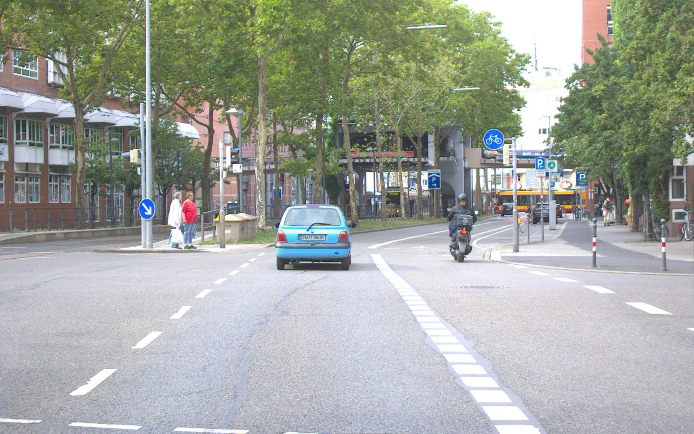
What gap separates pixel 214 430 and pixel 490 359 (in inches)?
155

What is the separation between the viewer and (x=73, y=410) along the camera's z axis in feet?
28.1

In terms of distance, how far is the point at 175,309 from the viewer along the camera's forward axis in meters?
16.1

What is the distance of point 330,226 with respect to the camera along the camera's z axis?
83.3ft

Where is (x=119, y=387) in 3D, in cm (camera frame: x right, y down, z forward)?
(-176, 136, 968)

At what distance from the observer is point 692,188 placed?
5180cm

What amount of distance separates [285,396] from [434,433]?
1632 mm

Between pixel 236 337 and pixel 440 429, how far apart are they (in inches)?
211

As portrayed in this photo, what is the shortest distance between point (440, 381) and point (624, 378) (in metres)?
1.56

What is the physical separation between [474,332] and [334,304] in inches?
147

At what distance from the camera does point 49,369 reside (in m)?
10.7

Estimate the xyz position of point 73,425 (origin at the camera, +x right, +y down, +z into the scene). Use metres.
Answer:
(-1.76, 1.37, 8.03)

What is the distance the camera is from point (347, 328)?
13922 mm

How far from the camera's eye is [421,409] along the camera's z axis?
8730 millimetres

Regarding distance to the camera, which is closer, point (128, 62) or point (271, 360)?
point (271, 360)

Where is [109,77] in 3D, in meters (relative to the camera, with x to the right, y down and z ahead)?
(-12.92, -7.35, 67.98)

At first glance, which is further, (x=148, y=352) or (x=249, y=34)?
(x=249, y=34)

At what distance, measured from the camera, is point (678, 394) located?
31.6ft

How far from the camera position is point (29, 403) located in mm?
8990

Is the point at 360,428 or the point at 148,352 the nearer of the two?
the point at 360,428

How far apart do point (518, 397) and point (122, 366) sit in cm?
354

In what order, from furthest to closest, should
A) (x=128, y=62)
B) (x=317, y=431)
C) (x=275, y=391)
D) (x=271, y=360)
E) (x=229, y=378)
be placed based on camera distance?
(x=128, y=62)
(x=271, y=360)
(x=229, y=378)
(x=275, y=391)
(x=317, y=431)

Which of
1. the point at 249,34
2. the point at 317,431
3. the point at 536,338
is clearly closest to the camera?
the point at 317,431
